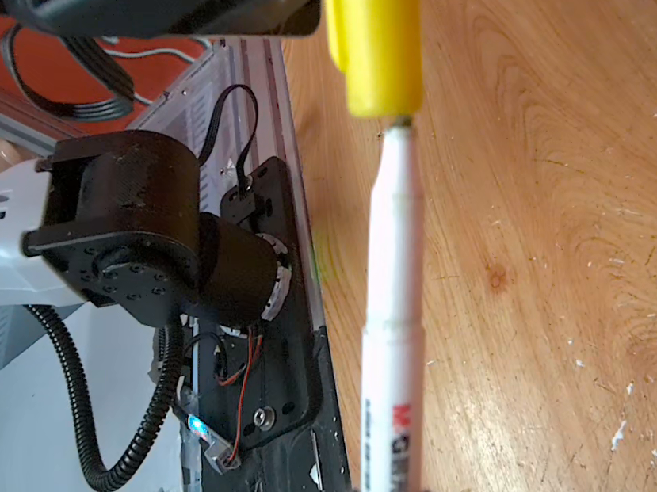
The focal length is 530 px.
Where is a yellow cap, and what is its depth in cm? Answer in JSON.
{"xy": [378, 8], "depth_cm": 7.0}
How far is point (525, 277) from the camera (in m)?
0.27
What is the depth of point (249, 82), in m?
0.51
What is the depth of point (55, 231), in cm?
25.7
